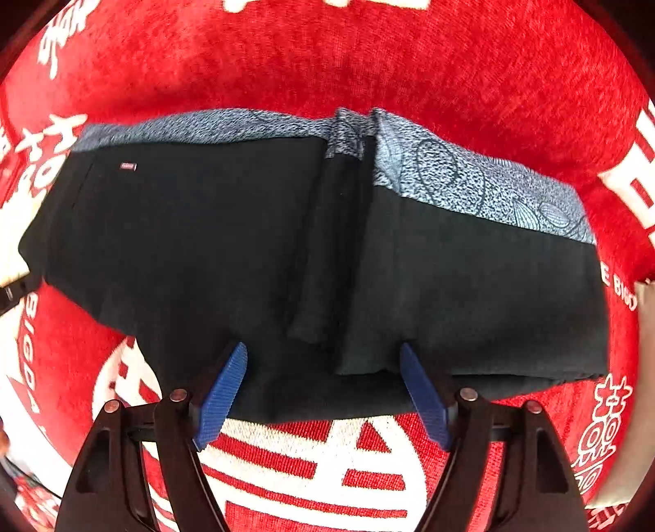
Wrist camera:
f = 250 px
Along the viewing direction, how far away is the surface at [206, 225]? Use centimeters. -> Around 12.3 centimeters.
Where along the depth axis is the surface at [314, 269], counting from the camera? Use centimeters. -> About 11.1 centimeters from the camera.
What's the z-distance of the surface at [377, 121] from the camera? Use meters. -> Maybe 0.110 meters.
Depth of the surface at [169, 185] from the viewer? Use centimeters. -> It's roughly 13.1 centimeters from the lens.
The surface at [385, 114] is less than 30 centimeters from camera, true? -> Yes
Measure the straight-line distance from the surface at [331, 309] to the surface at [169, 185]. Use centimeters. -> The distance is about 12.6 centimeters.
